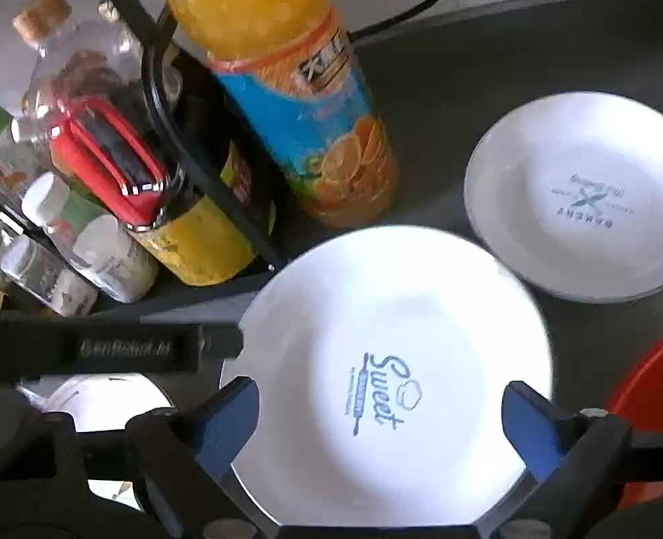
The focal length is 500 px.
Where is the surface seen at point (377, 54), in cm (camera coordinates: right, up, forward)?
(4.0, 19.9, 43.5)

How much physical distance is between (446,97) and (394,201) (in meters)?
0.118

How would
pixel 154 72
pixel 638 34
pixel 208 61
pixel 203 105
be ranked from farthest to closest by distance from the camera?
pixel 638 34, pixel 203 105, pixel 208 61, pixel 154 72

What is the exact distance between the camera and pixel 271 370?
0.331 meters

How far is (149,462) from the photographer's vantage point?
0.073m

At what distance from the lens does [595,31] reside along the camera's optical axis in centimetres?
38.9

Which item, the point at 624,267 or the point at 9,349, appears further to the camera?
the point at 624,267

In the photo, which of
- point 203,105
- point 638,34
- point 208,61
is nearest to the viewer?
point 208,61

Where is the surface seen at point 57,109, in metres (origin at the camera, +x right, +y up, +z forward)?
(-0.160, 0.090, 0.248)

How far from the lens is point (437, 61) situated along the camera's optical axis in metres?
0.433

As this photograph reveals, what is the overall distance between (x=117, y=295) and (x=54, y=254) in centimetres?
8.1

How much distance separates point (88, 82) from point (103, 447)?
0.240 m

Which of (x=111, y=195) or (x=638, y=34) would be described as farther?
(x=638, y=34)

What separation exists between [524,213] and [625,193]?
78 mm

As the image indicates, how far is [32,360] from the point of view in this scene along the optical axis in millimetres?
141

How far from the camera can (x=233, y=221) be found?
0.310 metres

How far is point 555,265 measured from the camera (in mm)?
302

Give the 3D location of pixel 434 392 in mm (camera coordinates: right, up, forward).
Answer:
(62, -76, 297)

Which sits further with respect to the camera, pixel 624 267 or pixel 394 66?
pixel 394 66

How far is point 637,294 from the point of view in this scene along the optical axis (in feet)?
0.831

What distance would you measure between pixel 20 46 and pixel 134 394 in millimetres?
357

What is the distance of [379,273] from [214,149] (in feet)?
0.449

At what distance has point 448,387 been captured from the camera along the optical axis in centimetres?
29.6
